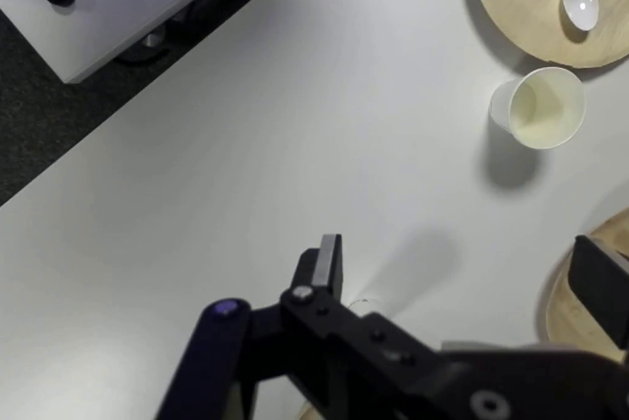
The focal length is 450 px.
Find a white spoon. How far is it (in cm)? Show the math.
Pixel: (580, 5)
Edges: (562, 4), (598, 4)
Apparent size = 598 - 562 = 36 px
Real size: about 3.9 cm
Depth = focal length * real size / apparent size = 450 * 3.9 / 36 = 48.8 cm
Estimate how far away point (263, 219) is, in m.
0.519
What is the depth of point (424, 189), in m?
0.528
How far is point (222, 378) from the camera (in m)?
0.084
